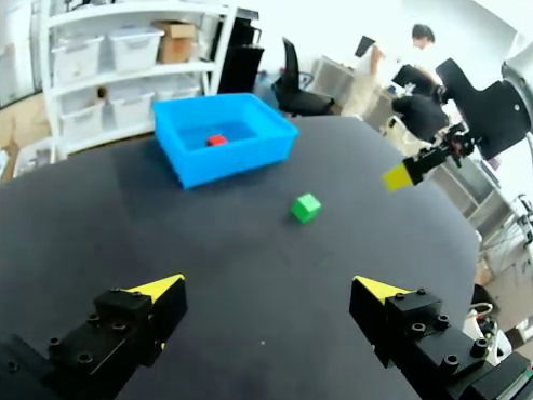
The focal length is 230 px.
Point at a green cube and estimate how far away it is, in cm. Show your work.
Pixel: (306, 207)
Edge pixels: (294, 218), (315, 198)
Apparent span = √((315 − 294)² + (218 − 198)²) = 29 px
True span ≈ 4.7 cm
Distance from the camera = focal length × true span / apparent span = 230 × 4.7 / 29 = 37.3 cm
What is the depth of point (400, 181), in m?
0.206
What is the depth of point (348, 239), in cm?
36.5
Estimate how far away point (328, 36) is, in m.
2.100
